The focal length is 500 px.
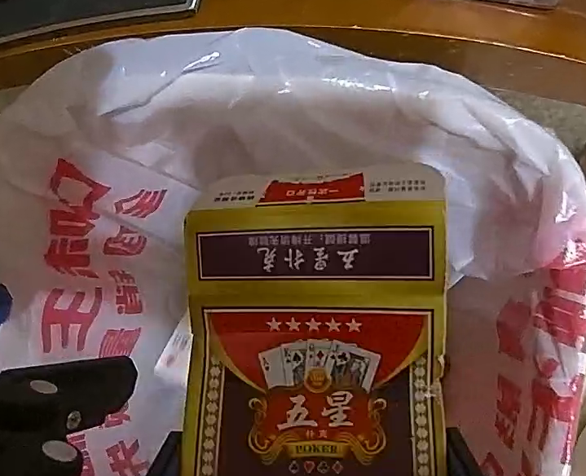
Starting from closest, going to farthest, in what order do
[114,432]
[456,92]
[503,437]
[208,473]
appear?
[208,473]
[456,92]
[503,437]
[114,432]

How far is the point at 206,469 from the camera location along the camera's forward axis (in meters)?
0.097

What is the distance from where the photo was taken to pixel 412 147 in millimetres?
165

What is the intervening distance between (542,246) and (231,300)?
0.095 m

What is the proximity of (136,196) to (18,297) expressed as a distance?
0.248ft

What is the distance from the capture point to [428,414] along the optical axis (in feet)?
0.326

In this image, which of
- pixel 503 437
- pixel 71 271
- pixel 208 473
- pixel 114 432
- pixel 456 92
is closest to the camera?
pixel 208 473

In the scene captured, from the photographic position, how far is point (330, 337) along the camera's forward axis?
0.107m

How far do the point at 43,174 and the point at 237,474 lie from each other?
155 millimetres

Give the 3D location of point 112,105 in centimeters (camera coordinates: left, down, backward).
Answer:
(6.4, -4.9, -16.9)

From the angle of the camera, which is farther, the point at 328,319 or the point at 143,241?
the point at 143,241

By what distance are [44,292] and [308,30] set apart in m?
0.164

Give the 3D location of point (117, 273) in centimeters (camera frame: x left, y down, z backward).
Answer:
(9.0, 1.6, -24.7)

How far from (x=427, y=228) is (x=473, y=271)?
0.368 ft

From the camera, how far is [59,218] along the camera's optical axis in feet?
0.681

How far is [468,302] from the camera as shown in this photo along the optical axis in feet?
0.685

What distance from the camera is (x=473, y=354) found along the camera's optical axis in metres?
0.207

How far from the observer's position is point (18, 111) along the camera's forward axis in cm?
17.1

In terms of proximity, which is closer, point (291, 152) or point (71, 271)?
point (291, 152)

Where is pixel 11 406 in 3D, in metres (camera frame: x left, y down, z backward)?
(0.061, 0.033, -0.091)

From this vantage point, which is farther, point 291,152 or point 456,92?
point 291,152

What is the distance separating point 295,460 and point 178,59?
0.423 feet

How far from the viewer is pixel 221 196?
116 millimetres
